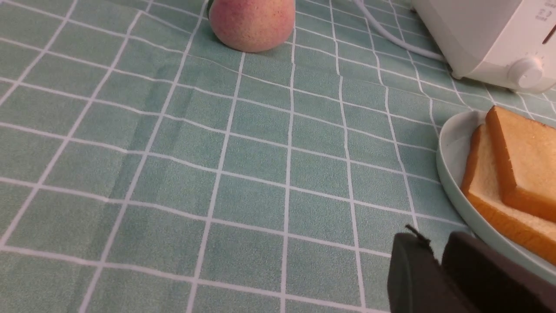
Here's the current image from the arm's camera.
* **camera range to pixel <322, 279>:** 22.0 centimetres.
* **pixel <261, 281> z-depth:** 20.6 centimetres.
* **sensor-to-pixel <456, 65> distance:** 43.4 centimetres.
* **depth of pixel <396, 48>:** 47.5 centimetres.
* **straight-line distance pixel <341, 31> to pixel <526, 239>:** 29.3 centimetres.
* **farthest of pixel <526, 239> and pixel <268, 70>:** Pixel <268, 70>.
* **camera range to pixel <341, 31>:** 45.8 centimetres.
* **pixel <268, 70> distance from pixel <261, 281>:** 20.0 centimetres.
